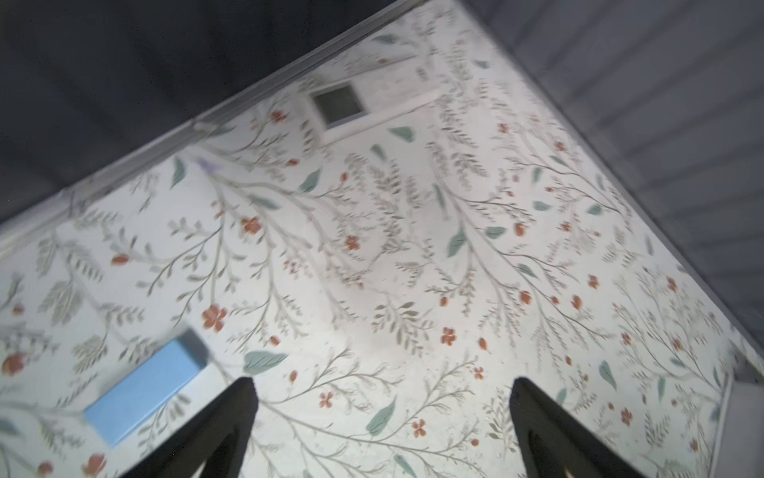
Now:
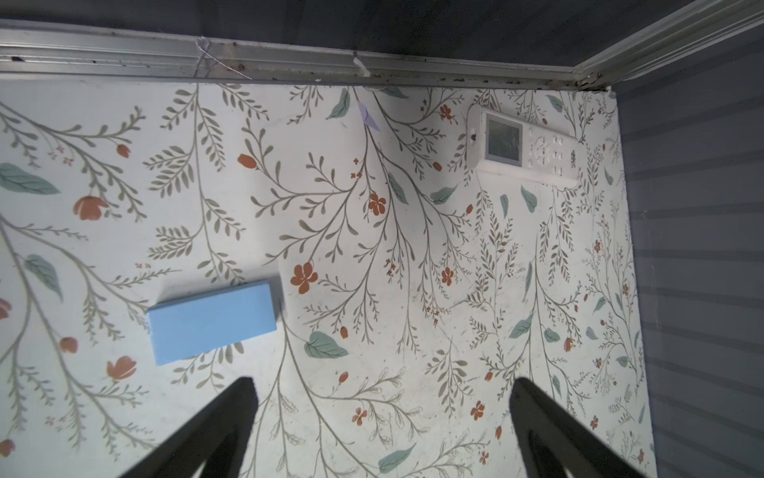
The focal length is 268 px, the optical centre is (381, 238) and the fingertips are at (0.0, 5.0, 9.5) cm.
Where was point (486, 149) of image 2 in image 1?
[322, 122]
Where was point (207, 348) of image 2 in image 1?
[145, 413]
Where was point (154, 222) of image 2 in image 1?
[67, 347]
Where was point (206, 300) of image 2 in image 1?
[125, 379]
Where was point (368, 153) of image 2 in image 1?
[221, 191]
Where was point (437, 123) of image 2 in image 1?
[274, 130]
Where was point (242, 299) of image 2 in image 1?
[157, 362]
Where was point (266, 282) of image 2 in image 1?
[173, 339]
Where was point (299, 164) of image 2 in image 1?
[165, 236]
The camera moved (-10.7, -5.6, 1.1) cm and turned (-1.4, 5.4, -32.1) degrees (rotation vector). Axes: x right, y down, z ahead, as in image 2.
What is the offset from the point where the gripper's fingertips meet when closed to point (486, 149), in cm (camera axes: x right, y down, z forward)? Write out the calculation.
Match in image 1: (322, 122)
Lens distortion: small
Corrected for the turn = (322, 122) rotated by (1.4, -5.4, 32.1) degrees = (371, 92)
Parallax in x = 371 - 486 = -115 px
Pixels from centre = 371 - 381 = -10 px
Depth = (focal length × move right - pixels from centre × move ahead) / parallax = (268 × (-10.7) - (-10) × 1.1) / (-115) = (-2867.6 - (-11)) / (-115) = -2856.6 / (-115) = 24.8 cm
Right of the camera ≈ 9.7 cm
Down from the camera ≈ -7.8 cm
From the fingertips = (right, down, depth) - fingertips = (9.7, -7.8, 24.8) - (0.0, 5.0, 9.5) = (9.7, -12.8, 15.3) cm
Between the fingers? no
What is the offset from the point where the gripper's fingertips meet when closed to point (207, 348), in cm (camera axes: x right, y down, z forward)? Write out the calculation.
Match in image 1: (145, 413)
Lens distortion: small
Corrected for the turn = (145, 413) rotated by (1.4, -5.4, 32.1) degrees = (36, 249)
Parallax in x = 36 - 207 = -171 px
Pixels from centre = 36 - 381 = -345 px
Depth = (focal length × move right - pixels from centre × move ahead) / parallax = (268 × (-10.7) - (-345) × 1.1) / (-171) = (-2867.6 - (-379.5)) / (-171) = -2488.1 / (-171) = 14.6 cm
Right of the camera ≈ -9.5 cm
Down from the camera ≈ 5.6 cm
From the fingertips = (right, down, depth) - fingertips = (-9.5, 5.6, 14.6) - (0.0, 5.0, 9.5) = (-9.5, 0.6, 5.1) cm
Between the fingers? no
